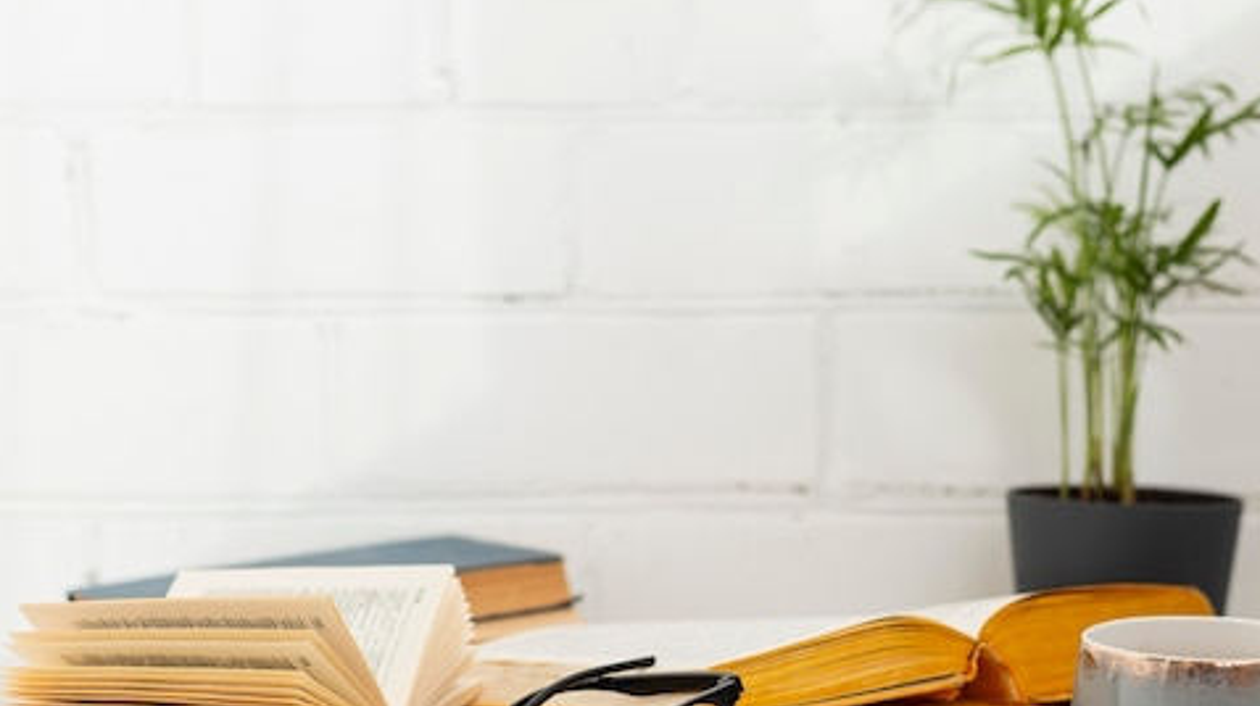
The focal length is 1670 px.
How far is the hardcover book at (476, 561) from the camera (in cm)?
106.4
